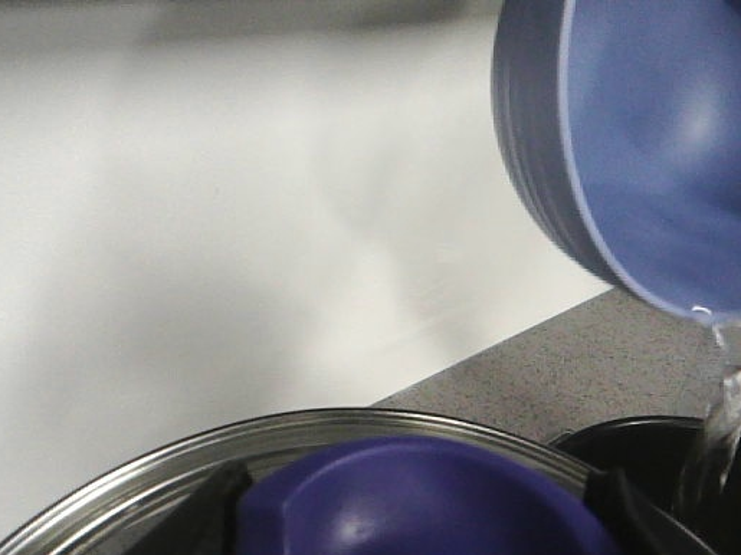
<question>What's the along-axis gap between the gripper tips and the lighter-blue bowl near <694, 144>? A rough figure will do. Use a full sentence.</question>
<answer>Along where the gripper points, the separation between its tips and the lighter-blue bowl near <694, 144> is 160 mm.</answer>
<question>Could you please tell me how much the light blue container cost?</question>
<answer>Sorry, the photo can't show its price.</answer>
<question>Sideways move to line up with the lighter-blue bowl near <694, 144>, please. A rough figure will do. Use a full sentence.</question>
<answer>Taken left-right from the claw, the lighter-blue bowl near <694, 144> is located 100 mm to the right.</answer>
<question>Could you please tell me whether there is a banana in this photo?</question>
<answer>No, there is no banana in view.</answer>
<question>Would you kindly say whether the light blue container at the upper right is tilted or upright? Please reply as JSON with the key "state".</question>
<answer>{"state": "tilted"}</answer>
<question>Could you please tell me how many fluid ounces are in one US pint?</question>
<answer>16 US fluid ounces.</answer>
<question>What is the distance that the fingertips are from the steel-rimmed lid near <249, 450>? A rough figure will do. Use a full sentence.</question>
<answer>The distance separating the steel-rimmed lid near <249, 450> from the fingertips is 66 mm.</answer>
